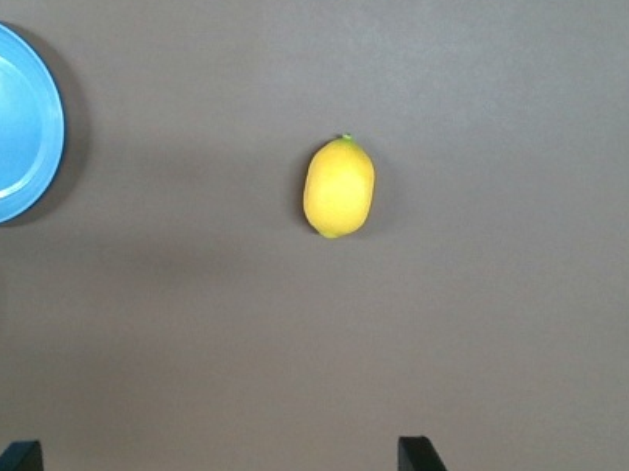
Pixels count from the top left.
the lemon side-to-side offset relative to the gripper:
Right by 3.2 in.
gripper advance to level with the lemon:
14.1 in.
Wrist-cam up/down from the gripper axis toward the lemon:
Up.
